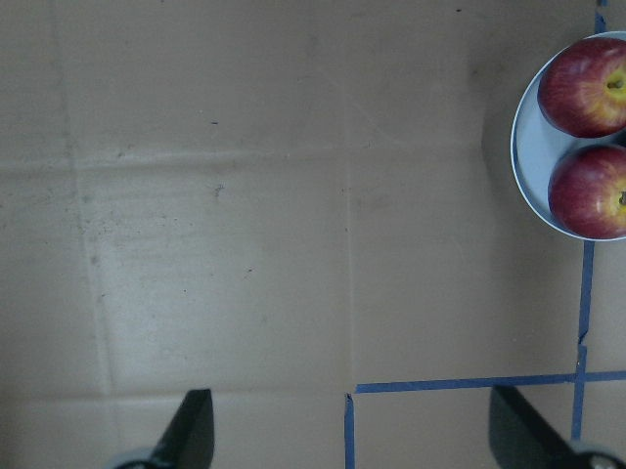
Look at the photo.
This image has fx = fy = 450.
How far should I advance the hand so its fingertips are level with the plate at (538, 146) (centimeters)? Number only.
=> 26
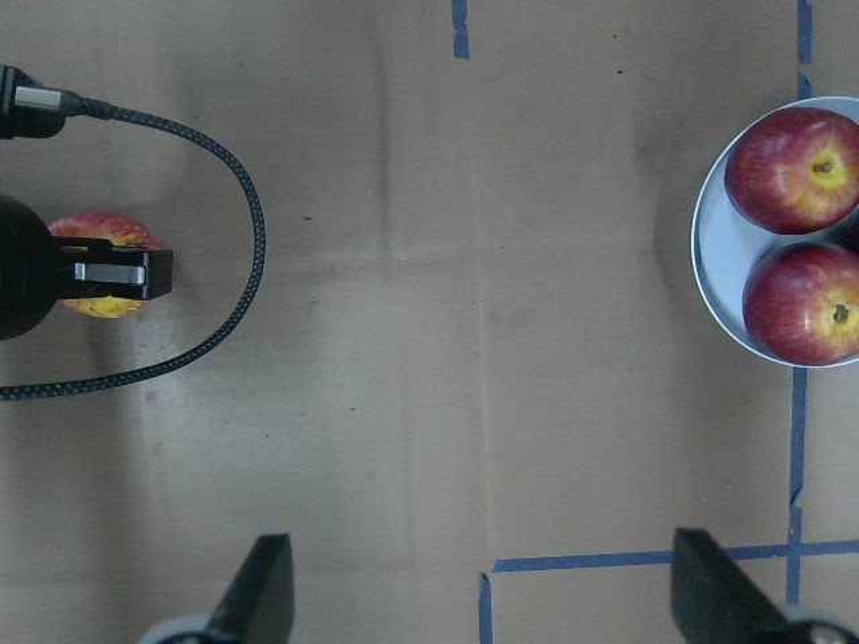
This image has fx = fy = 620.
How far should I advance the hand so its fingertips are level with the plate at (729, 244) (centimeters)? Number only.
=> 28
